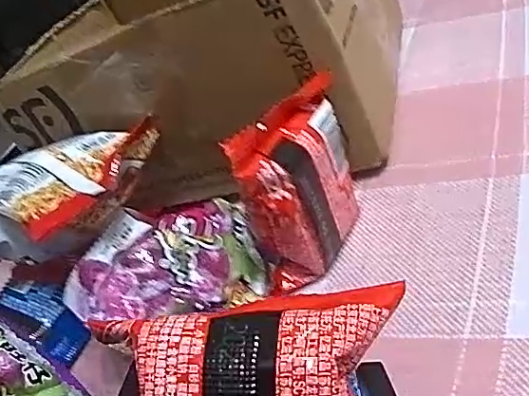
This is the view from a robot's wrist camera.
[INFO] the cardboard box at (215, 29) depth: 22 centimeters
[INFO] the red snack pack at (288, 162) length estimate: 7 centimeters
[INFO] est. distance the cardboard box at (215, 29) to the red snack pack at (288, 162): 7 centimeters
